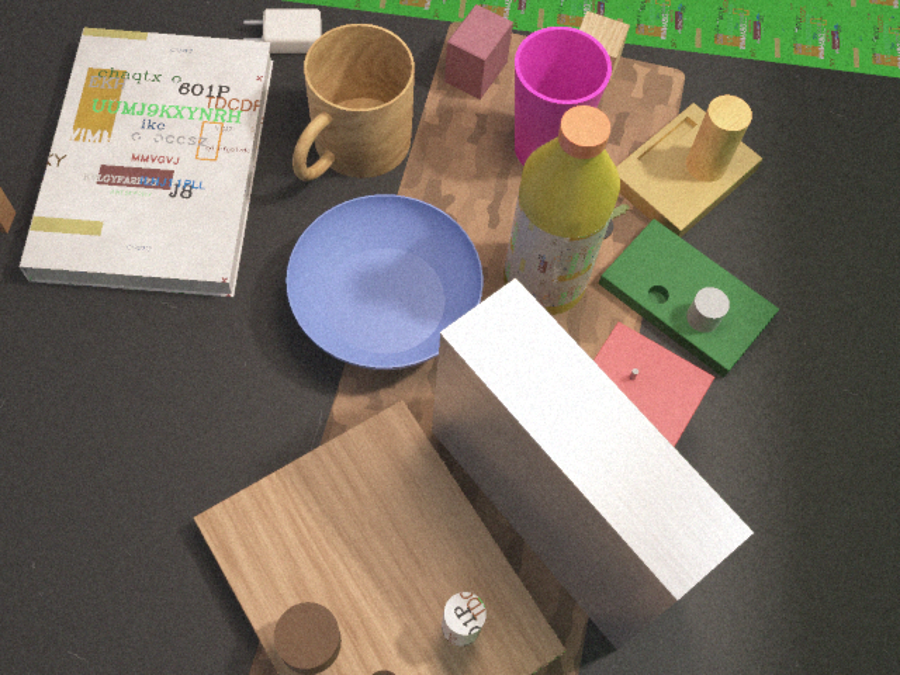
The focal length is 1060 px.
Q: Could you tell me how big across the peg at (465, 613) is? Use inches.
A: about 1.0 inches
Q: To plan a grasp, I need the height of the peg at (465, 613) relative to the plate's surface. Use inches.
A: about 1.7 inches
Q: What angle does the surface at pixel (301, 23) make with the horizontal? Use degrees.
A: about 0 deg
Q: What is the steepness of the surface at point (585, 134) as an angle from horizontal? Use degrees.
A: about 0 deg
